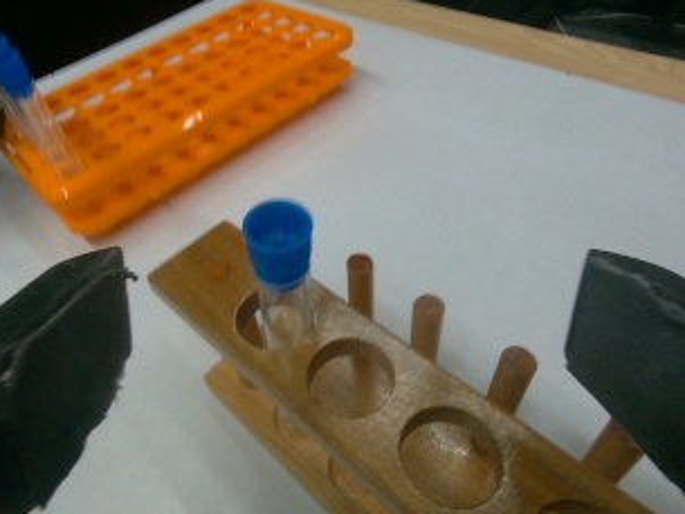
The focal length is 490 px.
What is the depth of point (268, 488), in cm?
19.3
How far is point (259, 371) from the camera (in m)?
0.133
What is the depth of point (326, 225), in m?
0.288
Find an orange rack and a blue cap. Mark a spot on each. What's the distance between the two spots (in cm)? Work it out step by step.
Orange rack: pixel (165, 113), depth ≈ 31.2 cm
Blue cap: pixel (277, 223), depth ≈ 11.7 cm
Offset in the image plane ≈ 11.2 cm
Depth offset = 31.2 − 11.7 = 19.5 cm
Straight-line distance = √(offset in the image plane² + depth offset²) = √(11.2² + 19.5²) = 22.5 cm
